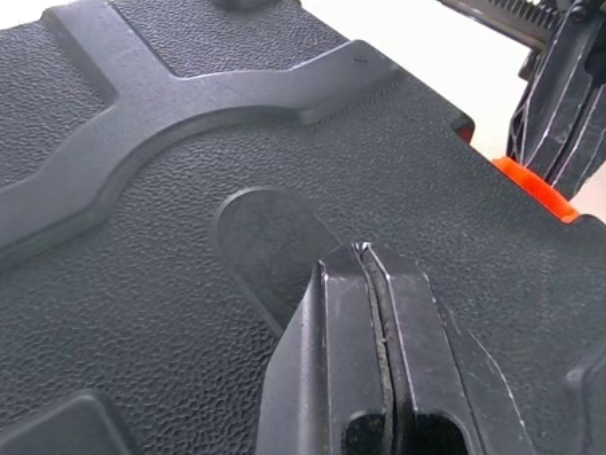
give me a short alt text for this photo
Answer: close-up of a robot gripper above a textured black plastic surface.
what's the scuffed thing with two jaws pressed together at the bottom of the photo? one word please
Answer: gripper
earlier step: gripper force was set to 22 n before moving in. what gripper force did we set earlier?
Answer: the gripper force was set to 22 n.
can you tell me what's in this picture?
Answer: a closed black gripper is held over a textured black plastic surface with raised smooth ridges, with a bit of orange and another dark mechanical part near the upper right.
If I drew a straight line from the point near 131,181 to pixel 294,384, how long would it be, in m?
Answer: 0.071 m.
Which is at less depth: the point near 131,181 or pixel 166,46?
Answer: The point near 131,181.
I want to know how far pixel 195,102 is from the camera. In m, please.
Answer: 0.128 m.
